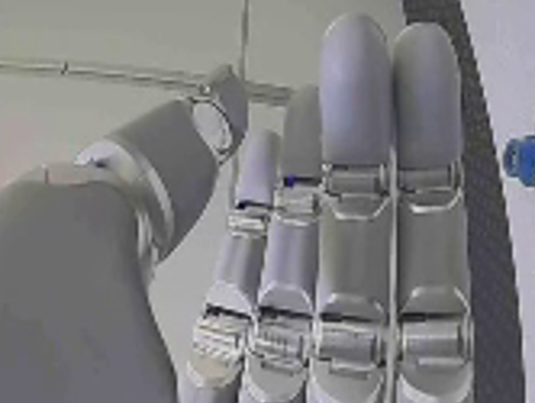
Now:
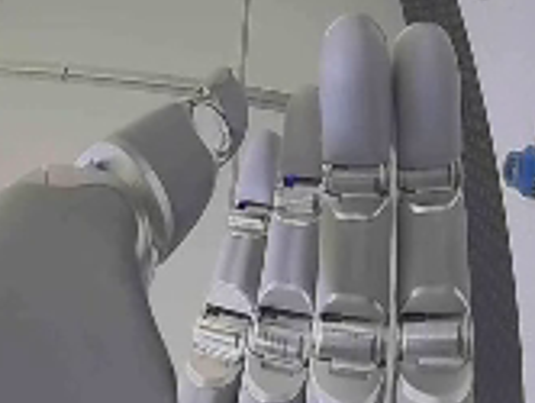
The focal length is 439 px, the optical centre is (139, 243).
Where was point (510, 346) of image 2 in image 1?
[511, 336]
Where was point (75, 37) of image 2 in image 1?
[75, 32]
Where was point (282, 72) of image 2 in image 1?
[281, 67]
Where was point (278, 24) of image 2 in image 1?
[278, 18]
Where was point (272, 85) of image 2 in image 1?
[272, 80]
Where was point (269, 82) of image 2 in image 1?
[268, 76]
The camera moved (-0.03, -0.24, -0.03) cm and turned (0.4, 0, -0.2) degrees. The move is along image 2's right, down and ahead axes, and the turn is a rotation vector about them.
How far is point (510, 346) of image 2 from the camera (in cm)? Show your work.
Match in image 1: (511, 336)
Lens distortion: too large to triangulate
Depth ~ 19.6 cm
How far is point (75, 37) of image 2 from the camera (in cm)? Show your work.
Match in image 1: (75, 32)
Lens distortion: too large to triangulate
Depth ~ 122.3 cm
